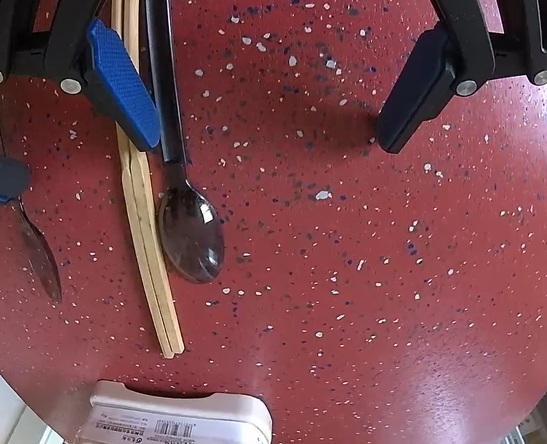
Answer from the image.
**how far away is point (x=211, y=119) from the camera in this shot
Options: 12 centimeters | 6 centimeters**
12 centimeters

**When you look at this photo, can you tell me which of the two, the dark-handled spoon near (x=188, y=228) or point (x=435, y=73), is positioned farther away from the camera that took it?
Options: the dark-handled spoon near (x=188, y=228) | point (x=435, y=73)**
the dark-handled spoon near (x=188, y=228)

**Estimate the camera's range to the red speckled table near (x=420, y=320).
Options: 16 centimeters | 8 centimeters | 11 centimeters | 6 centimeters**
16 centimeters

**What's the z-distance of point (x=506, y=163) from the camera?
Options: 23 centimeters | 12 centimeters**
12 centimeters

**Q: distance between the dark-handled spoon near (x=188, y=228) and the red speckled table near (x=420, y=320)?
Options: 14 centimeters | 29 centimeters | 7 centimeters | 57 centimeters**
14 centimeters

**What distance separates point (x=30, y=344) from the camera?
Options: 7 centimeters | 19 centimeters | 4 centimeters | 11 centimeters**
19 centimeters

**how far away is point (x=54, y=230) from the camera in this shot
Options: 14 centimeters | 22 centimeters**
14 centimeters

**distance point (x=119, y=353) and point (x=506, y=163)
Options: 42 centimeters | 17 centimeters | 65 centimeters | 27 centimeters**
27 centimeters

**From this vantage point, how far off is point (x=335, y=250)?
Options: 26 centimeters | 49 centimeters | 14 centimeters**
14 centimeters

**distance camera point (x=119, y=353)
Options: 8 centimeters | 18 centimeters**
18 centimeters

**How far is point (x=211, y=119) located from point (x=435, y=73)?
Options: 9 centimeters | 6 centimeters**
9 centimeters

